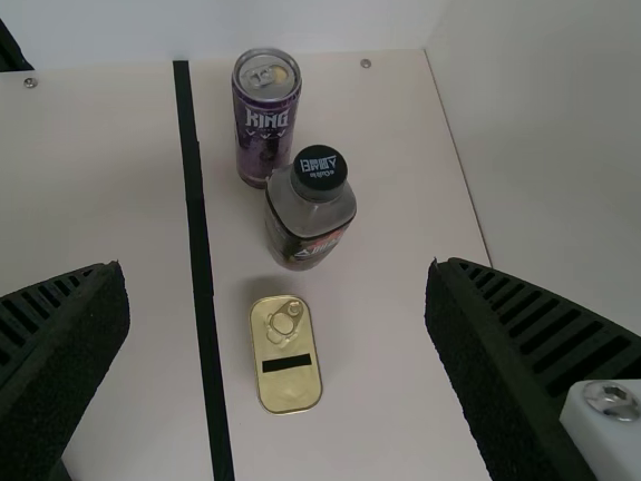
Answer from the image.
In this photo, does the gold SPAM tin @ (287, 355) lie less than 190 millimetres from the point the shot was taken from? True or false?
false
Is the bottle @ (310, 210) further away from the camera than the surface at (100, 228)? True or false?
false
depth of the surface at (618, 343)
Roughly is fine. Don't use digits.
seventy-four millimetres
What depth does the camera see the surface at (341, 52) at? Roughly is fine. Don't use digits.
five hundred sixty-three millimetres
